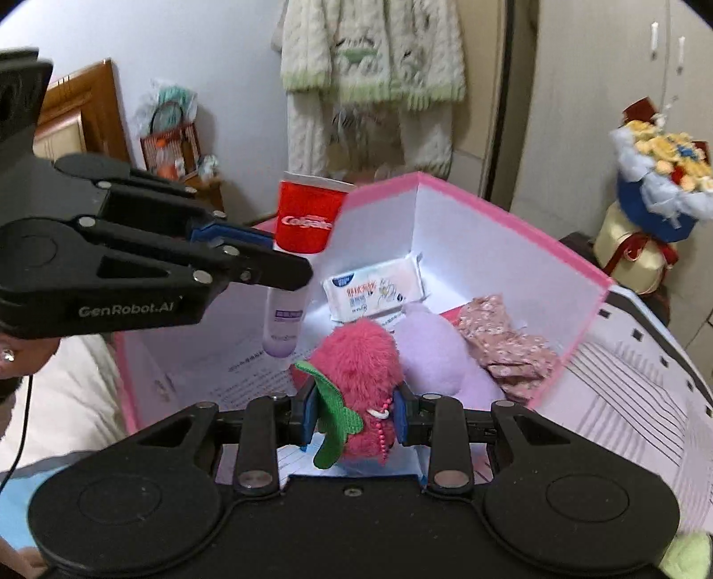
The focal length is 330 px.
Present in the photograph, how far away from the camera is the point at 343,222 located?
0.274 metres

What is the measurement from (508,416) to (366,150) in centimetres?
146.0

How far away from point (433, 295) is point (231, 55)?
1.298m

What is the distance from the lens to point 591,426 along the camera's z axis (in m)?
0.222

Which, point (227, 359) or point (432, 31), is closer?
point (227, 359)

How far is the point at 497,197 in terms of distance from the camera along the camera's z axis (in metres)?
0.951

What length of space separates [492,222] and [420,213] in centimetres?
8.6

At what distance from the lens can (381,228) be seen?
30.9 cm

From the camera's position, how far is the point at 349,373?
121mm

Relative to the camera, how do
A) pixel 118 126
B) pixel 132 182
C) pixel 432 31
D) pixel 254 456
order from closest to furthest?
1. pixel 254 456
2. pixel 132 182
3. pixel 432 31
4. pixel 118 126

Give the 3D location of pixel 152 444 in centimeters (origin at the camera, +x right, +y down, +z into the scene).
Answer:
(-5.2, 3.5, 7.0)

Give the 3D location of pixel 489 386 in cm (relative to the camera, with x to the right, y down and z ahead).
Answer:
(9.0, 5.2, 20.3)

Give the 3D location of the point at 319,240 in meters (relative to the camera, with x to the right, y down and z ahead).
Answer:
(-0.017, -0.034, 0.164)

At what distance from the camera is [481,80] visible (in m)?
0.821

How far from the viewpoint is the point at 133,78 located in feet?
2.636

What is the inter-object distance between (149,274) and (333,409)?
8.2 cm

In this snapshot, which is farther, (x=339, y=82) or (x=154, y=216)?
(x=339, y=82)

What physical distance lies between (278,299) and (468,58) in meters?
1.086

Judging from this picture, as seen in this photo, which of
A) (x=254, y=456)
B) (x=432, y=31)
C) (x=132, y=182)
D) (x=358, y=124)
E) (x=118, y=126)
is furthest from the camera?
(x=358, y=124)

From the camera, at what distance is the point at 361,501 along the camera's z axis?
0.173ft

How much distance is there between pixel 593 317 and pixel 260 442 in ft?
0.761

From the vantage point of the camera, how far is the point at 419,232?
33.6 cm

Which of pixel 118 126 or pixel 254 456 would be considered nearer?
pixel 254 456
